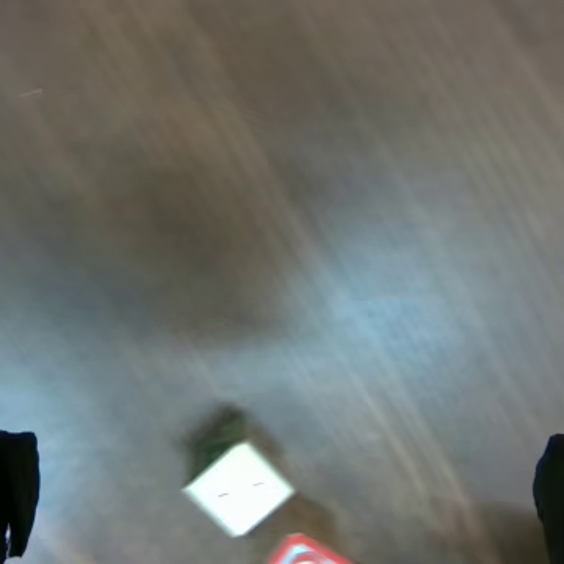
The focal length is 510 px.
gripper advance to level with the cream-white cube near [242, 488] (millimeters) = 72
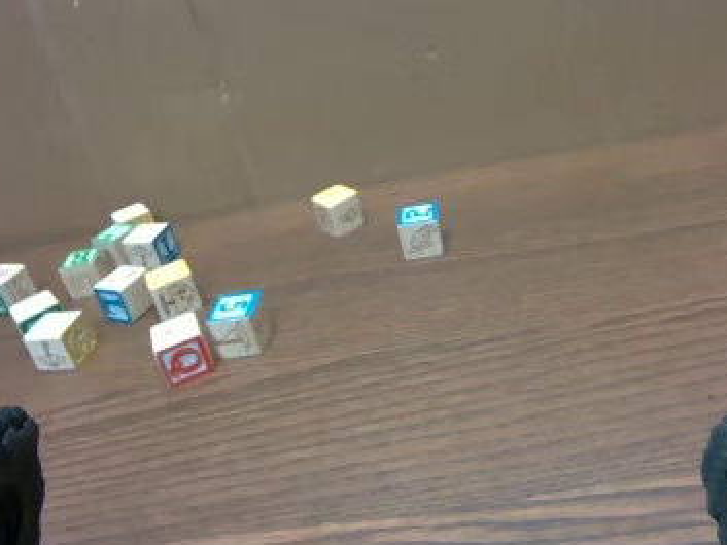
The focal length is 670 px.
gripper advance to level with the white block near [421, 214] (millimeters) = 363
